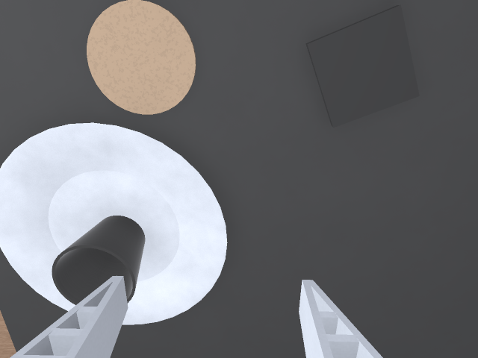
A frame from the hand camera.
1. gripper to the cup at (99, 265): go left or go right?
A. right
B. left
B
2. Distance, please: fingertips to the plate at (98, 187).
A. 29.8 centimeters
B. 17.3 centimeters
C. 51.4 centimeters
A
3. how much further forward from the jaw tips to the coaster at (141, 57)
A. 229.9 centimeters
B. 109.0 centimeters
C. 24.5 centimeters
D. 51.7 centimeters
C
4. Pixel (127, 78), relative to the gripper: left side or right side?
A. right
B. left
B
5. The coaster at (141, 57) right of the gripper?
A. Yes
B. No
B
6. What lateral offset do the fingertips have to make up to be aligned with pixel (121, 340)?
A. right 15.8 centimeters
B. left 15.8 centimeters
B
